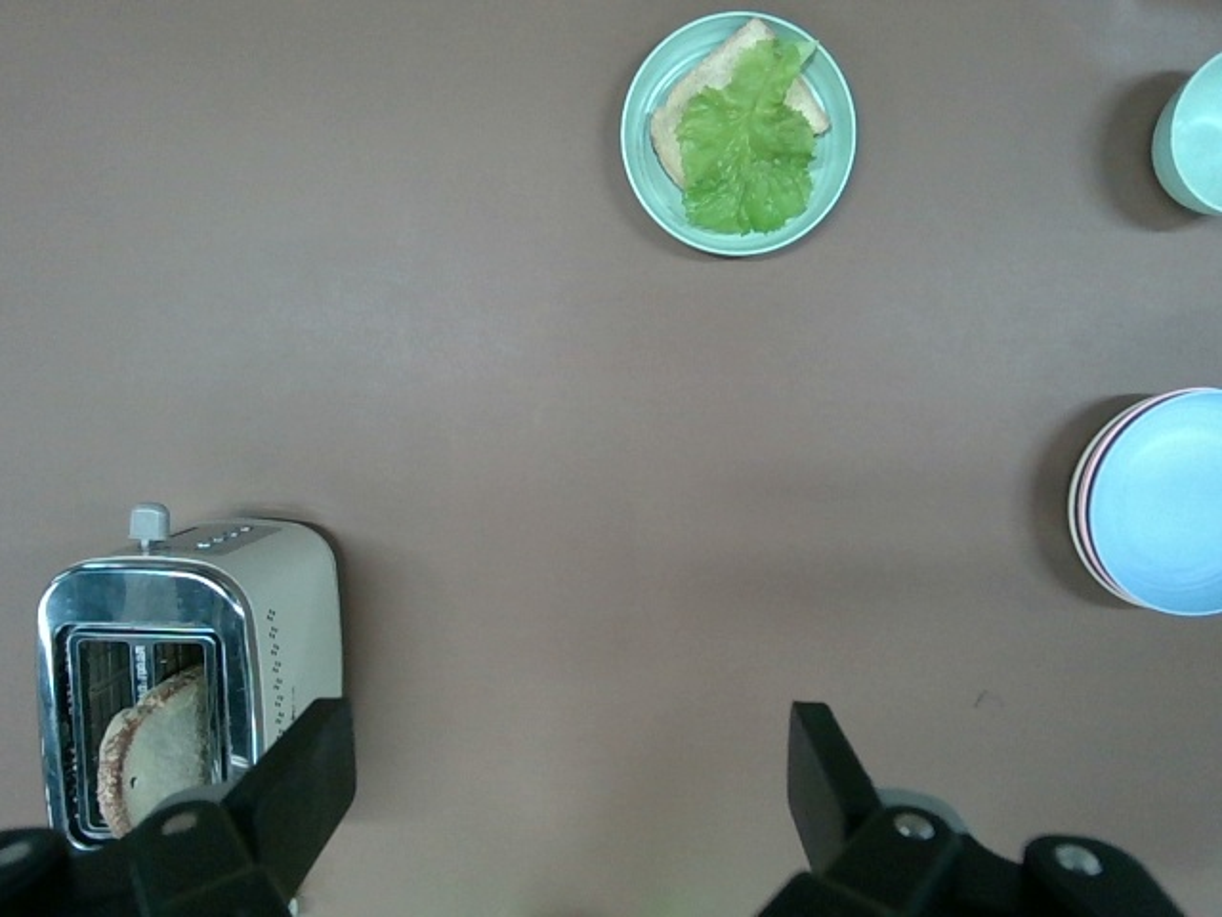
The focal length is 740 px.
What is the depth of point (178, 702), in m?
0.509
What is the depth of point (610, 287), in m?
0.661
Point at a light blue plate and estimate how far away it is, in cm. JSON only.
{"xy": [1156, 488], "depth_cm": 67.0}
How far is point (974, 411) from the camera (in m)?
0.675
